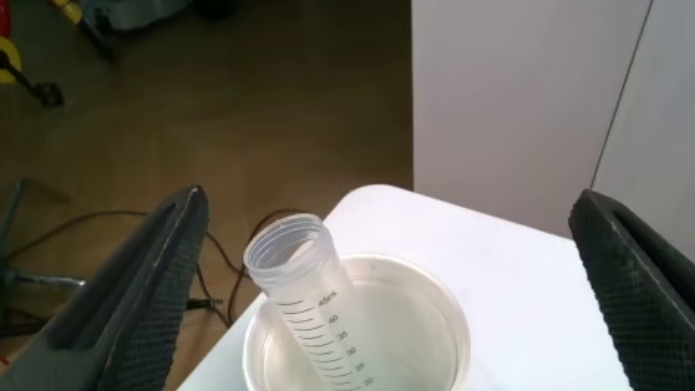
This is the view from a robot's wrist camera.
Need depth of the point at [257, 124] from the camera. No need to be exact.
1.9m
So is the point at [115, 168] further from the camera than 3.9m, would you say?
no
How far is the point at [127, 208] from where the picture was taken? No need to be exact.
1.6m
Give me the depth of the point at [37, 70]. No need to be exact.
2.6m
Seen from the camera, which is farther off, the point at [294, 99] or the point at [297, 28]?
the point at [297, 28]
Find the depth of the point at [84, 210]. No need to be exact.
1.6m
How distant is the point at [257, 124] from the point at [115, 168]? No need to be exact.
0.6m
